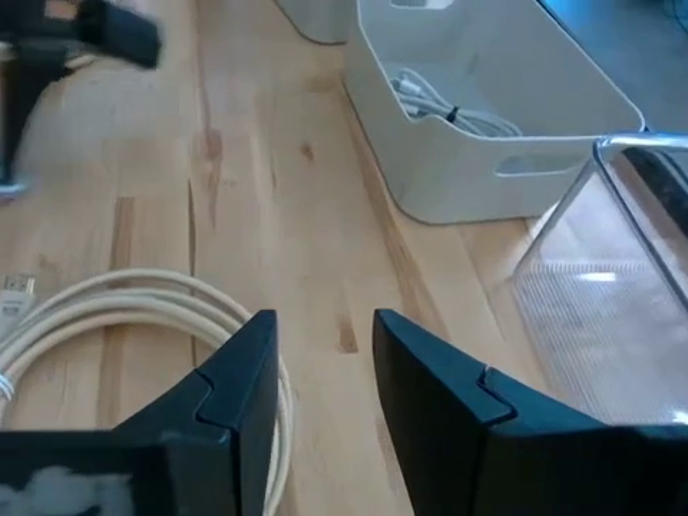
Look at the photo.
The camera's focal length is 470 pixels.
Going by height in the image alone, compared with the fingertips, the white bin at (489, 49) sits higher.
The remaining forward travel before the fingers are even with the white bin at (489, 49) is 33.1 centimeters.
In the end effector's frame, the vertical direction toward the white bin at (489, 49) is up.
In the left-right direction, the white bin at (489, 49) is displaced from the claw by 15.6 centimeters right.
